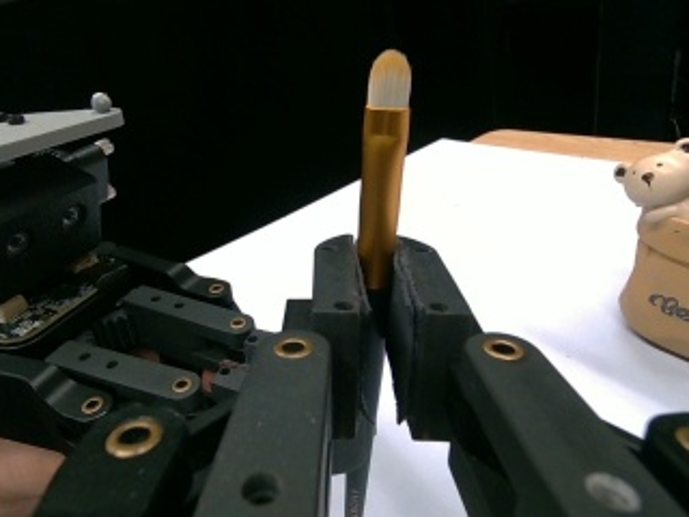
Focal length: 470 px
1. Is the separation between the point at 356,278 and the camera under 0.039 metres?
nope
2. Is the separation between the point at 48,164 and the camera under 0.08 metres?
nope
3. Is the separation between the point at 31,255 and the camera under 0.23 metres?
yep
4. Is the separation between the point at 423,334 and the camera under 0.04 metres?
nope
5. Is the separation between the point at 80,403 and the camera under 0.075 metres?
nope
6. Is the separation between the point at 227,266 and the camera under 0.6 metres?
yep
